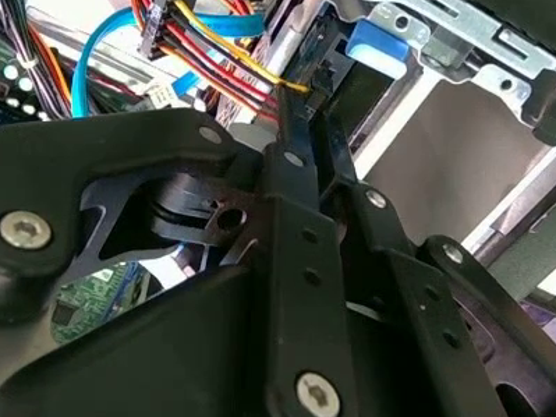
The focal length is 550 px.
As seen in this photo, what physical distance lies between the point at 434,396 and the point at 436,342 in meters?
0.010

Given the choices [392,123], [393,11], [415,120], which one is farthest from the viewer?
[415,120]

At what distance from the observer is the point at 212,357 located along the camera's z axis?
72 mm

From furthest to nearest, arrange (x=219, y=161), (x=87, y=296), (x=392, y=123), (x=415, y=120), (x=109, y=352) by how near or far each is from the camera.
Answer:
(x=87, y=296), (x=415, y=120), (x=392, y=123), (x=219, y=161), (x=109, y=352)

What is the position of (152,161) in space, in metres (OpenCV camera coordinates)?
(-0.022, -0.008, 0.096)

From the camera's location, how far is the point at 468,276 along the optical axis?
0.115m

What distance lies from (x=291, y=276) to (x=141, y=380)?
0.027 metres

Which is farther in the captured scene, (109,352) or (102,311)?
(102,311)

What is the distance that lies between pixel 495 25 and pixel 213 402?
11.2 centimetres

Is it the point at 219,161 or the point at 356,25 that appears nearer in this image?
the point at 219,161

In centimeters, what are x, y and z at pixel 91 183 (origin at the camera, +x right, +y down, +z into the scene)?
(-2.9, -0.4, 8.6)

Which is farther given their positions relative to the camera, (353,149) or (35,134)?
(353,149)

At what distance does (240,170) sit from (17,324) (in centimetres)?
5.5

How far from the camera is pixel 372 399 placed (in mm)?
79

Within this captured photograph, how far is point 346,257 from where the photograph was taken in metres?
0.115

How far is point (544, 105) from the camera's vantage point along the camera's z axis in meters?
0.150

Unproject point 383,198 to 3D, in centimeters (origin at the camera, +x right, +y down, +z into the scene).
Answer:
(2.4, -0.2, 12.7)

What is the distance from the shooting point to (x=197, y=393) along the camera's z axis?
6.7cm

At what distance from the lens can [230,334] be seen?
3.02 inches

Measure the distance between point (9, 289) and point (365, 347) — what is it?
52 millimetres

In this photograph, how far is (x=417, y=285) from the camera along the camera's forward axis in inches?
3.82

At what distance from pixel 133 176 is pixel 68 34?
247 millimetres

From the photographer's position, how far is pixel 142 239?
0.111 metres
